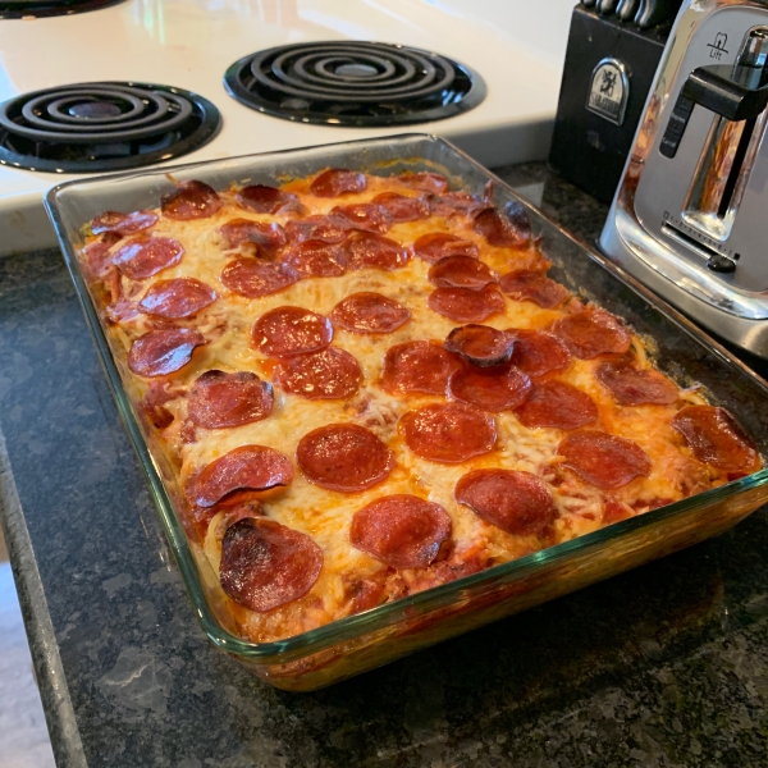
<question>how far away is the stove drip pan near x=355, y=85 from the camera in this shot
Answer in a sentence.</question>
<answer>In camera coordinates, the stove drip pan near x=355, y=85 has a depth of 98.1 cm.</answer>
<question>Say the depth of the black knife block near x=593, y=131. Answer in a sentence.</question>
<answer>The distance from the camera to the black knife block near x=593, y=131 is 85.8 cm.</answer>
<question>If I'm looking through this camera, how far away is point x=69, y=492? Answer in a sentence.</question>
<answer>The distance from the camera to point x=69, y=492 is 65.1 cm.</answer>
<question>What is the depth value of the logo on knife block near x=609, y=90? Answer in a sentence.</question>
<answer>In this image, the depth of the logo on knife block near x=609, y=90 is roughly 82.3 cm.</answer>
